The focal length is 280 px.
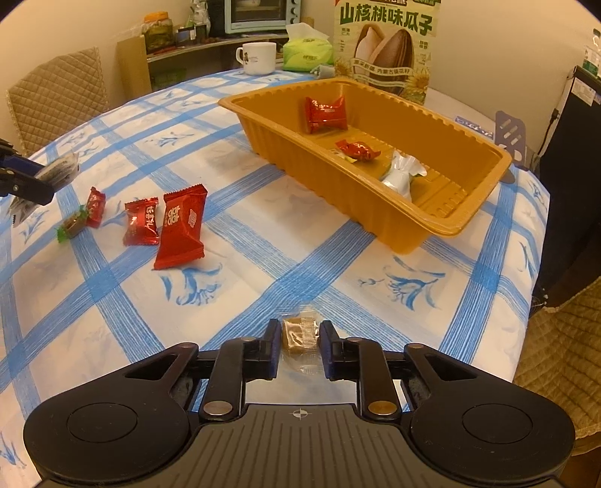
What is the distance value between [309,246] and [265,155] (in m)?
0.135

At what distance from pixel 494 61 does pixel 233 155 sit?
1.079m

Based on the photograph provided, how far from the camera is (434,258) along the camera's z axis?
22.0cm

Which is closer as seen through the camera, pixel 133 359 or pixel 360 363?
pixel 360 363

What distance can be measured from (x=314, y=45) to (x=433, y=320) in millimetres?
719

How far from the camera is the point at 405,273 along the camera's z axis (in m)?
0.208

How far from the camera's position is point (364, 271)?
207mm

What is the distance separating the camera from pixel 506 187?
0.311 meters

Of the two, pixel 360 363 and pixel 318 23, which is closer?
pixel 360 363

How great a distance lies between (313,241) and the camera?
0.738 ft

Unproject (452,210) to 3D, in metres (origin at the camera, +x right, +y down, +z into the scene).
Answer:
(0.158, -0.051, 0.258)

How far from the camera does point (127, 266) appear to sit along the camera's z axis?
0.649 ft

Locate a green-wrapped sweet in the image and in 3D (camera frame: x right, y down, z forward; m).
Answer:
(71, 225), at (-0.226, -0.033, 0.209)

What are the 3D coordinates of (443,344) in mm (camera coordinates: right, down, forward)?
(98, 58, 169)

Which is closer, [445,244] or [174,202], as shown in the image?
[174,202]

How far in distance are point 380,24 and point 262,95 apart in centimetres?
31.2

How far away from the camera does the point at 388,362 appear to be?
0.281 feet

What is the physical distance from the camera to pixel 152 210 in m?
0.225
